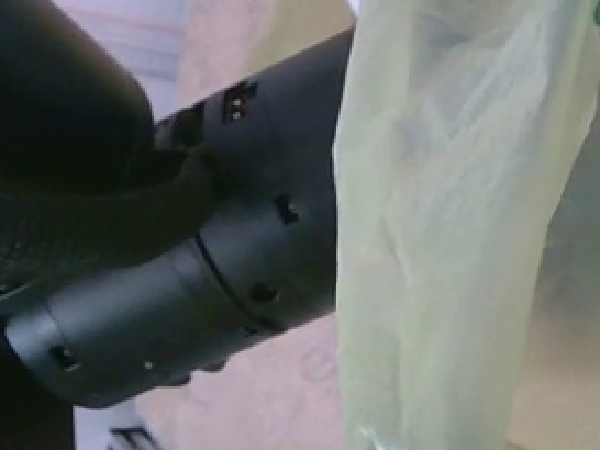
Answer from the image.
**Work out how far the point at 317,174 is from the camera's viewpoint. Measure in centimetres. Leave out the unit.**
17.0

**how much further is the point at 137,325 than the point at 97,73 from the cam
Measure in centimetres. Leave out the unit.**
2.9

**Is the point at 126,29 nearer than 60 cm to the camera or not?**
no

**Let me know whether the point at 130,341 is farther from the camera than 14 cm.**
yes

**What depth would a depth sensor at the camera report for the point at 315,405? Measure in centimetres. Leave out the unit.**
52.2

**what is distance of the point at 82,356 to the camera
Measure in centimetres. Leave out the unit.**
19.8

